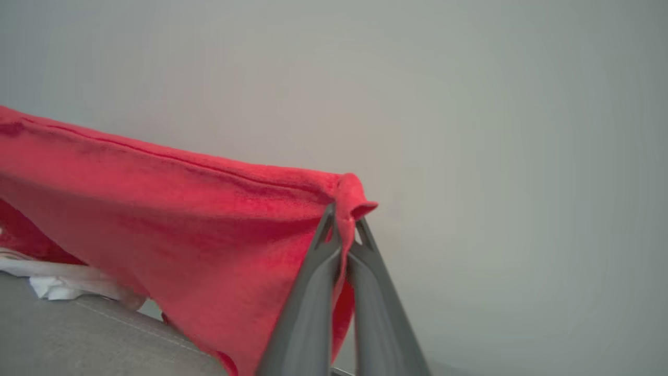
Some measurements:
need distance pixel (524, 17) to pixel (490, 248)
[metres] 0.204 m
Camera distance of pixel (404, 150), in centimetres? 22.8 cm
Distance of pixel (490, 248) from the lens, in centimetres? 24.8 cm
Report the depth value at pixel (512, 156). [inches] 8.0 in
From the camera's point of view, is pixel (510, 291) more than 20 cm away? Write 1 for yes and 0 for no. 1
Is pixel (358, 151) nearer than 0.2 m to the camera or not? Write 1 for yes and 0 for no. 0
